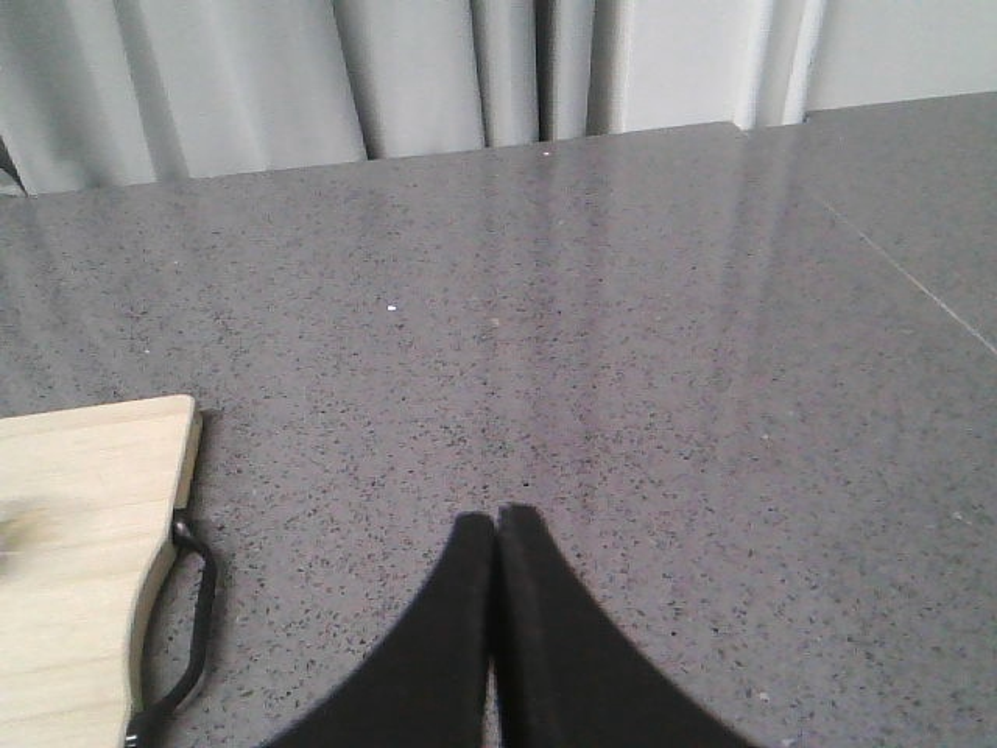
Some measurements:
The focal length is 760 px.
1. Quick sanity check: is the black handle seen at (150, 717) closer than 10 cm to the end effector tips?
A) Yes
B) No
B
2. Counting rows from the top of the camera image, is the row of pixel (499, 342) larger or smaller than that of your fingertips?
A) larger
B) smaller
B
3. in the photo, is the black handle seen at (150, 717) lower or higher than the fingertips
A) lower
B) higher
A
